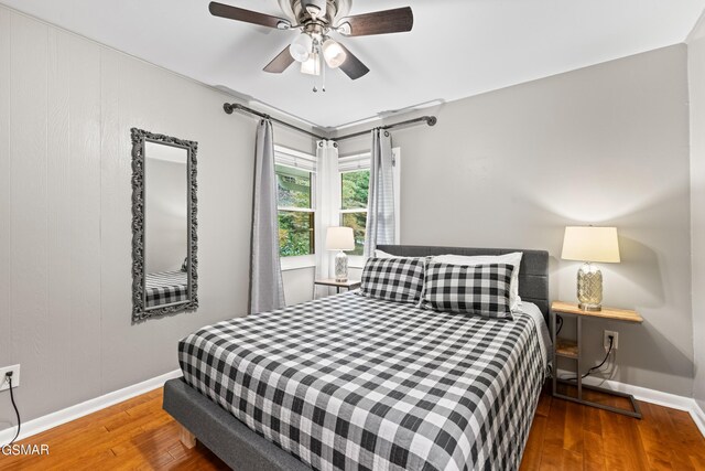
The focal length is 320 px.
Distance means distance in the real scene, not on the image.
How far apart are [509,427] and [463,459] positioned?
20.2 inches

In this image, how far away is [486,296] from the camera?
2.22 meters

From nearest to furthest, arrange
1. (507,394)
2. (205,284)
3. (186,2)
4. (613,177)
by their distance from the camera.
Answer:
(507,394) < (186,2) < (613,177) < (205,284)

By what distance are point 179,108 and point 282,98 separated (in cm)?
94

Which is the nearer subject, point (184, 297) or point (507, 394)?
point (507, 394)

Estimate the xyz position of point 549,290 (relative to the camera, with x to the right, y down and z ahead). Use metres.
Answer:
(1.62, 0.45, 2.63)

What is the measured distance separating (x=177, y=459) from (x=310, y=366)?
1.04 metres

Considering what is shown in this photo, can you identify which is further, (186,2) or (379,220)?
(379,220)

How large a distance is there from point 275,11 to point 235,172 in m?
1.54

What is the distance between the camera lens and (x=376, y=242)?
3547 mm

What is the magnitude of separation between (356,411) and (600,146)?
2.68 m

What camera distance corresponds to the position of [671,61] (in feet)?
7.38

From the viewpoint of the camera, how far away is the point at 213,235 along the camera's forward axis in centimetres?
292

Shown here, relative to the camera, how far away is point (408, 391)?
47.3 inches

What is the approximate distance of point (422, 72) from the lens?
2.61 metres

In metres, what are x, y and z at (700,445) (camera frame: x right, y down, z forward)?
(1.99, 1.20, 1.83)

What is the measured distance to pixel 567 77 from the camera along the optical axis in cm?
260

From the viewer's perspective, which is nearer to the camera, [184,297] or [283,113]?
[184,297]

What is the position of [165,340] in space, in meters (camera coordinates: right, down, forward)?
(-1.52, 0.85, 2.61)

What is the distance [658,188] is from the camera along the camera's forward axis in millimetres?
2291

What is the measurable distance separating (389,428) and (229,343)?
1002 millimetres

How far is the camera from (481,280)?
229 cm

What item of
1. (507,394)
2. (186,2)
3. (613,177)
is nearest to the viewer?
(507,394)
